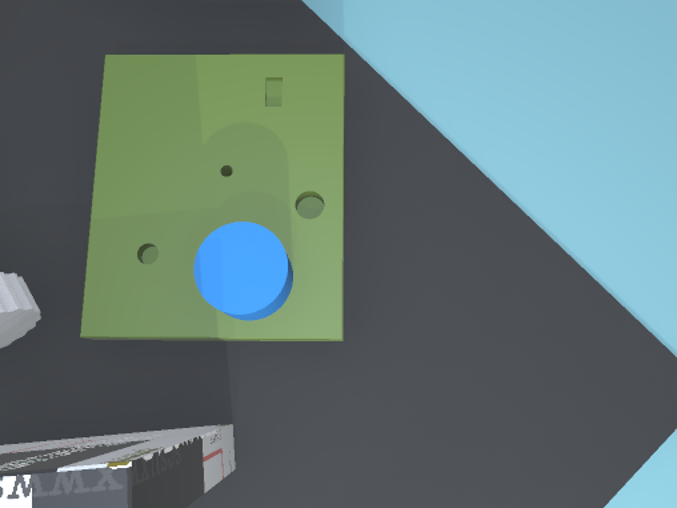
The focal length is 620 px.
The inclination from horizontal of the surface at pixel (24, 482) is 1°.
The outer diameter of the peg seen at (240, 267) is 39mm.
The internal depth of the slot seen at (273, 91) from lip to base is 3mm.
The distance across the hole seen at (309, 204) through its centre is 13mm.
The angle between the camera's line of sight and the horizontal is 78°.
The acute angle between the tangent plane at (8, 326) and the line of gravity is 0°.
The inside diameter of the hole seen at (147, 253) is 10mm.
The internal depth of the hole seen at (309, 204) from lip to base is 9mm.
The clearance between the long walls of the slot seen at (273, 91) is 8mm.
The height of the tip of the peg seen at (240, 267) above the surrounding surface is 26mm.
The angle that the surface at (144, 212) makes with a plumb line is 90°.
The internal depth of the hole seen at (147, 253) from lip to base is 7mm.
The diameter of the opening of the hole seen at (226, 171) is 6mm.
